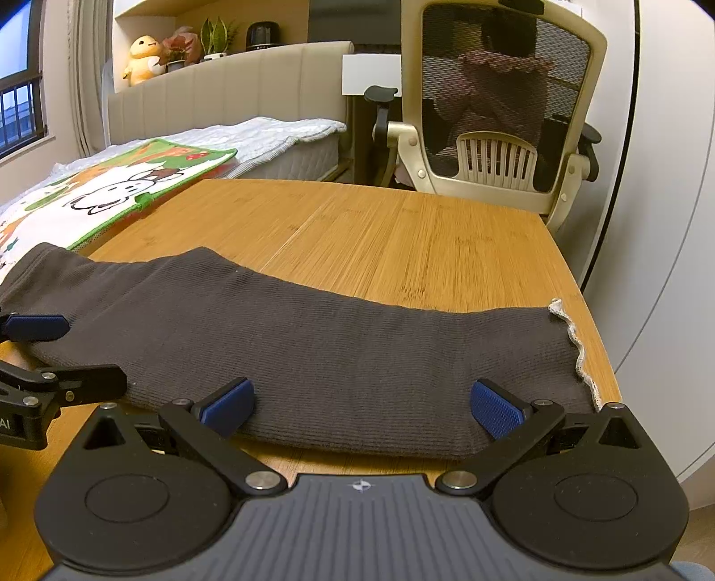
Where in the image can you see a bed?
(250,138)

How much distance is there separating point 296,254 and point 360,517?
236 millimetres

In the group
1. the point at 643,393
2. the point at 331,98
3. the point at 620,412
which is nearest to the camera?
the point at 620,412

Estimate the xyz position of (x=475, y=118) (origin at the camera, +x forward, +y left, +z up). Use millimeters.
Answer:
(644, -255, 424)

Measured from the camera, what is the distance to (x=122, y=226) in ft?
0.99

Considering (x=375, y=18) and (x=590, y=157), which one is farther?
(x=375, y=18)

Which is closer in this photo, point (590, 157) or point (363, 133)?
point (590, 157)

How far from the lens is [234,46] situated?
1.44m

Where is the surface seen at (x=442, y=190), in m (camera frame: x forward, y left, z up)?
(0.716, -0.181, 0.263)

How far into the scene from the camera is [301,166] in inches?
31.56

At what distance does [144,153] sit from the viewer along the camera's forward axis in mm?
750

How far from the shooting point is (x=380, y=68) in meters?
1.04

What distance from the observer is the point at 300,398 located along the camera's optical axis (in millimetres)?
123

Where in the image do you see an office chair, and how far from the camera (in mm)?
(496,111), 619 mm

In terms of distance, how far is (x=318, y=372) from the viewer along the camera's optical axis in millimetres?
134

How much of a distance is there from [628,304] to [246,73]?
1598 millimetres

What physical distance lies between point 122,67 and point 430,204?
7.042 feet

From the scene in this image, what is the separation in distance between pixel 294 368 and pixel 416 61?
28.68 inches

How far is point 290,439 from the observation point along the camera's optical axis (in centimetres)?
11.2
